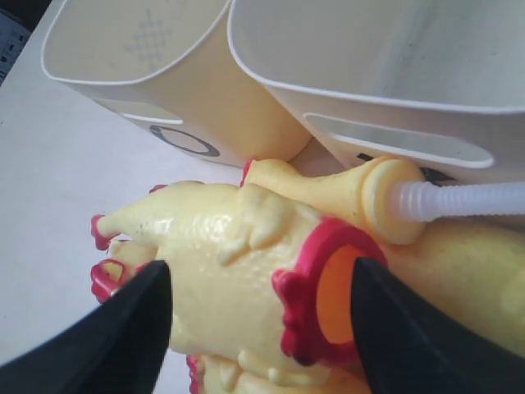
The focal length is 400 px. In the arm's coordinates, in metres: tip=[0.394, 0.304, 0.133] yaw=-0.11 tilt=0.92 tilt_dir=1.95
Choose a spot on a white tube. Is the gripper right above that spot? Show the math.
White tube: at (420, 201)
Going straight down, the gripper lands at: (275, 291)
Offset right in the picture ≈ 0.040 m
Offset up in the picture ≈ 0.042 m
Picture right, in the arm's axes = (cos(yaw), sin(yaw)) = (cos(-0.11), sin(-0.11)) = (0.994, -0.110)
Picture up, in the arm's axes = (-sin(yaw), cos(yaw)) = (0.110, 0.994)
Move = offset right × picture right + offset up × picture up = 0.040 × (0.994, -0.110) + 0.042 × (0.110, 0.994) = (0.044, 0.037) m
Target = tip + move = (0.394, 0.304) + (0.044, 0.037) = (0.438, 0.341) m
Distance to move = √(0.044² + 0.037²) = 0.057 m
Lined up (within 0.02 m)? 0.057 ≥ 0.02, so no
